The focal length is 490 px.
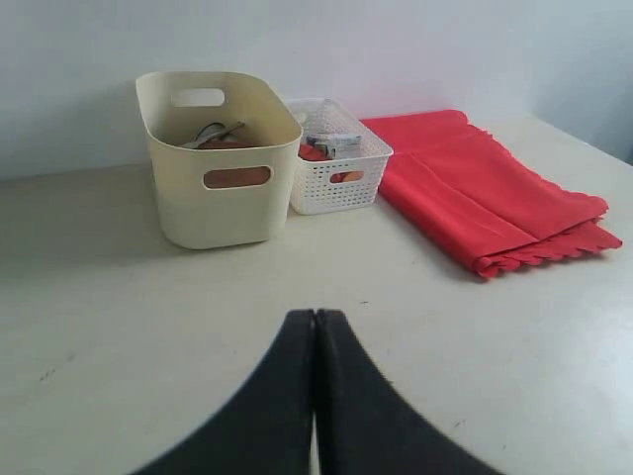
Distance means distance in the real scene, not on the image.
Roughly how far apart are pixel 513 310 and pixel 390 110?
0.49m

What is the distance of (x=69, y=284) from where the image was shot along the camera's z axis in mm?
524

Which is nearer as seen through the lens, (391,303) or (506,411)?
(506,411)

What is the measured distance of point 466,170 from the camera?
830 millimetres

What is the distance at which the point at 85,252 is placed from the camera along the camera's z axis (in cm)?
56.8

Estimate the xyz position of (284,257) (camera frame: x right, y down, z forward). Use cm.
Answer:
(-3.7, 5.2, 60.0)

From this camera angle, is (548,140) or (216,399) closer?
(216,399)

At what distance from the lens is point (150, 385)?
1.417 feet

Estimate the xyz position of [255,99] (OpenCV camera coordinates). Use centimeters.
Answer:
(-8.7, -17.1, 72.0)

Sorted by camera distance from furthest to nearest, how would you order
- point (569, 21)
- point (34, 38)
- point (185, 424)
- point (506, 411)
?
point (569, 21)
point (34, 38)
point (506, 411)
point (185, 424)

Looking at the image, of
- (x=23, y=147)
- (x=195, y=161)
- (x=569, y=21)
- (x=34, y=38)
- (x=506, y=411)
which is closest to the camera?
(x=506, y=411)

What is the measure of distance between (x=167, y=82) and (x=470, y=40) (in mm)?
562

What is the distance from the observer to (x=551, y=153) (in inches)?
37.66

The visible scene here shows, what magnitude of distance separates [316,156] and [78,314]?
38.5 centimetres

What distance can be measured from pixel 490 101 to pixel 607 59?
0.34 meters

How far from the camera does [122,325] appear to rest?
0.49 m

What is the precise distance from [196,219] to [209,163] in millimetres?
78

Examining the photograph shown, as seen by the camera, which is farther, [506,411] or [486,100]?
[486,100]

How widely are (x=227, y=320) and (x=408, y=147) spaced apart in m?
0.51

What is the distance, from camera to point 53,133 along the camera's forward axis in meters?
0.67

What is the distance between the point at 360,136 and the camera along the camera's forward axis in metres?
0.75

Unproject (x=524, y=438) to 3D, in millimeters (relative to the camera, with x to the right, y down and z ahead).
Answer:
(181, 193, 425)

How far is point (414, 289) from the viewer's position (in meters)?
0.57
